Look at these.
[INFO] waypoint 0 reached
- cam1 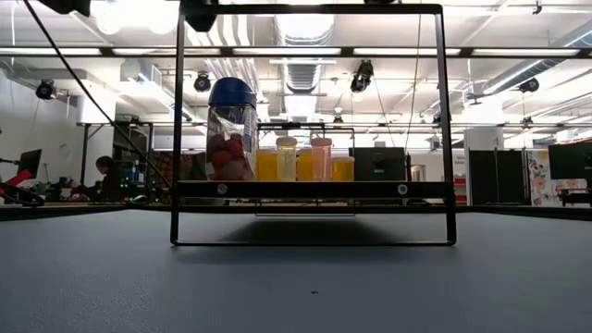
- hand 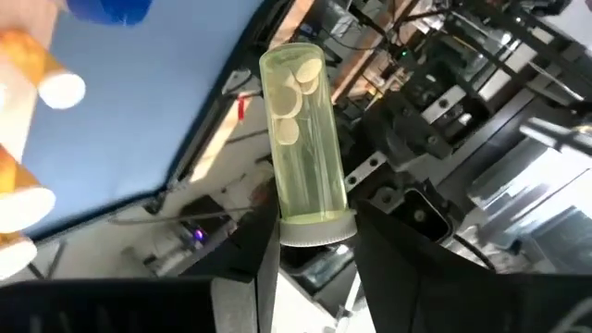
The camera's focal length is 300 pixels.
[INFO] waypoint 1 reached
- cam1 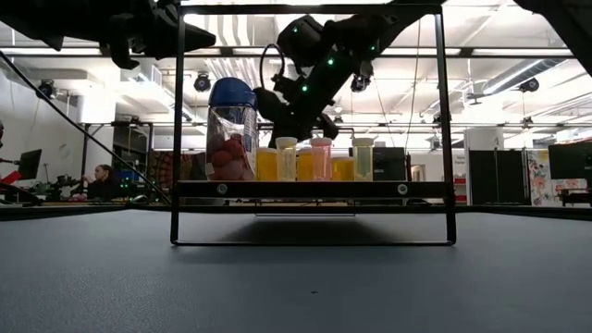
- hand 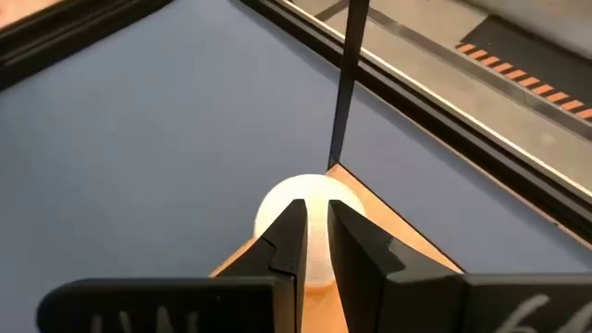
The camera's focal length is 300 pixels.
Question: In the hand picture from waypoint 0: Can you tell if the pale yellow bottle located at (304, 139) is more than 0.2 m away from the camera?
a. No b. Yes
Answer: a. No

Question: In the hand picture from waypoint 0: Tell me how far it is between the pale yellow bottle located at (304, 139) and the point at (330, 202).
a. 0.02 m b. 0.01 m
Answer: a. 0.02 m

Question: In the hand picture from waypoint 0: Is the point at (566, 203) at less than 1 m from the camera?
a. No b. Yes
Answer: a. No

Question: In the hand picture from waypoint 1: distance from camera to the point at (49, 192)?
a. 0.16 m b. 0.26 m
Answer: b. 0.26 m

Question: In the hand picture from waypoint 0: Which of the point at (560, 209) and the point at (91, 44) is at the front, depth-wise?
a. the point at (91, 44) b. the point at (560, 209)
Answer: a. the point at (91, 44)

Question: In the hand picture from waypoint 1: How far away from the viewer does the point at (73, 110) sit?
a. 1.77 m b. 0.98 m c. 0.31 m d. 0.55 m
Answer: c. 0.31 m

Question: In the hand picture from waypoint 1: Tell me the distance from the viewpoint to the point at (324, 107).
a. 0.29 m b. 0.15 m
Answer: a. 0.29 m

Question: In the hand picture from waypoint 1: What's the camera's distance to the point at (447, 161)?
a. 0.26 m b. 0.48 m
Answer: a. 0.26 m

